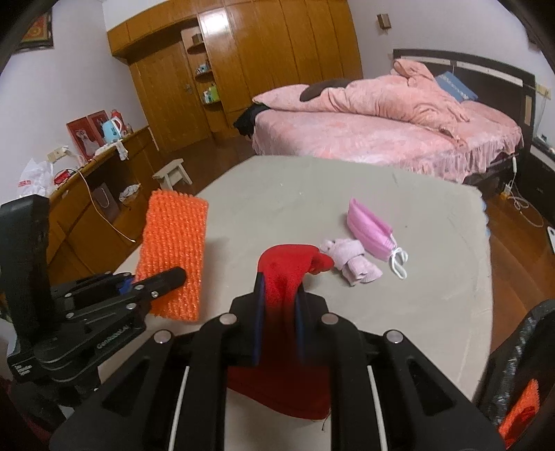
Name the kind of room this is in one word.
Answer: Bedroom
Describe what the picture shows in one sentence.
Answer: Black robot arms and grippers reach over a pale table holding a red cloth, an orange-brown cloth item, a pale pink bundle and a folded pink item with white loops, with a bed and wooden wardrobe behind.
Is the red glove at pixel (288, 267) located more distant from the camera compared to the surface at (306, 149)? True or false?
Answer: False.
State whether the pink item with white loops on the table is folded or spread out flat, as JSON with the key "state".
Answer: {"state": "folded"}
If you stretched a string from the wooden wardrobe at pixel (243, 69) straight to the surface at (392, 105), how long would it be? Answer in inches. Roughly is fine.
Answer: Roughly 96 inches.
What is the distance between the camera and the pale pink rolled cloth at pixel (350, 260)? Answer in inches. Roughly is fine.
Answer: Roughly 8 inches.
